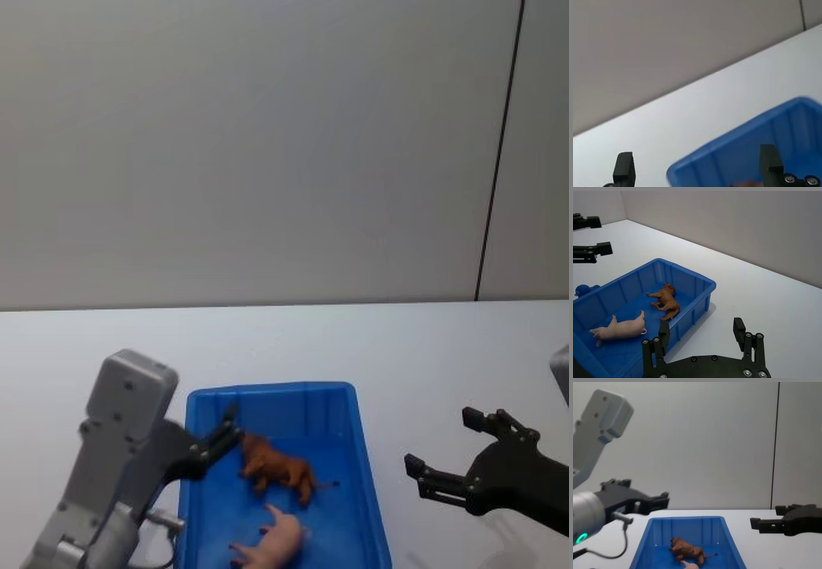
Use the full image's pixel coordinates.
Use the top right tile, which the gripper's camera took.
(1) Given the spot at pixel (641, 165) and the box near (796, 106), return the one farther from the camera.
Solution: It would be the spot at pixel (641, 165).
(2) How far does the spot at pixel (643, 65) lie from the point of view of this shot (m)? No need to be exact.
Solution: 0.54 m from the camera.
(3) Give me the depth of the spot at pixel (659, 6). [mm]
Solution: That's 507 mm.
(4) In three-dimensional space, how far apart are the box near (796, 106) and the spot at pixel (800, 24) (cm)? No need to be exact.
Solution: Straight line: 35 cm.
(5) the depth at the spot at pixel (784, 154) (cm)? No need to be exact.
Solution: I'd say 37 cm.
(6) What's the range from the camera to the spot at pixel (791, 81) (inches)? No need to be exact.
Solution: About 20 in from the camera.
